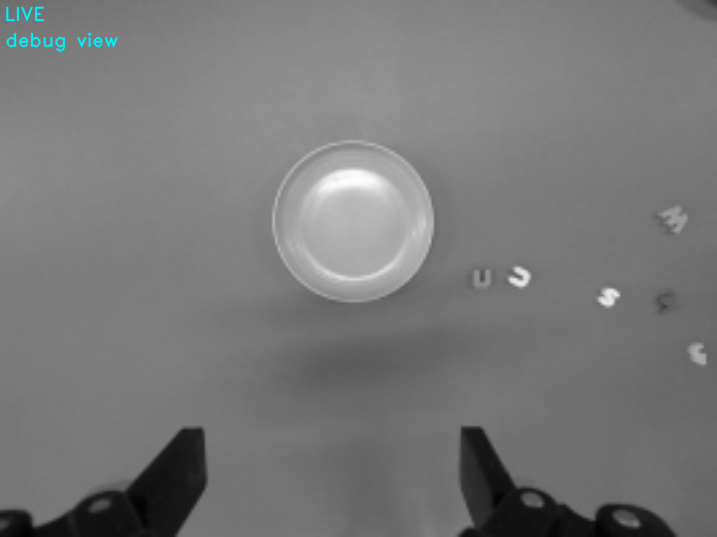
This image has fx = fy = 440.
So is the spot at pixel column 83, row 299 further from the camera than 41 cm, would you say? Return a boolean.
true
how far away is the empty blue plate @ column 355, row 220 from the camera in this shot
approximately 55.1 cm
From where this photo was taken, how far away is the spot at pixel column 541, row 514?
approximately 9.9 cm
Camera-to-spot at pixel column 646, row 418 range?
approximately 59.9 cm
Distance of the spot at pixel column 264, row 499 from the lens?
approximately 62.7 cm
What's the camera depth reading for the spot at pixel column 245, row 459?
approximately 61.5 cm
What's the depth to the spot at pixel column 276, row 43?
approximately 51.9 cm
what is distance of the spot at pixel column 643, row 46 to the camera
approximately 51.5 cm
